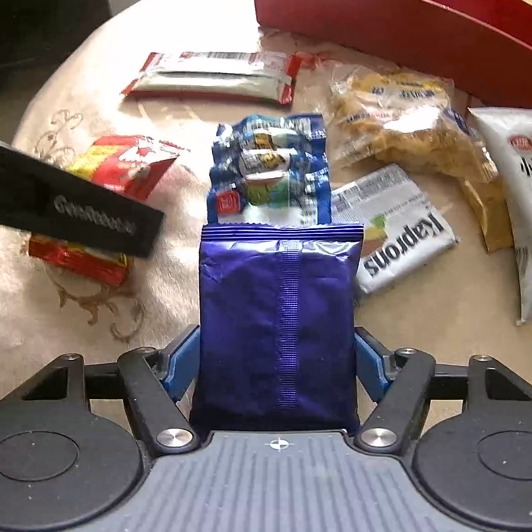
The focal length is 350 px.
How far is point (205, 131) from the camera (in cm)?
21.1
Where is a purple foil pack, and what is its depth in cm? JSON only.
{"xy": [278, 318], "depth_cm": 12.4}
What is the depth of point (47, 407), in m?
0.057
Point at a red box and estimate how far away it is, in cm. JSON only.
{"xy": [409, 17], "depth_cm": 20.6}
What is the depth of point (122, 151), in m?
0.179
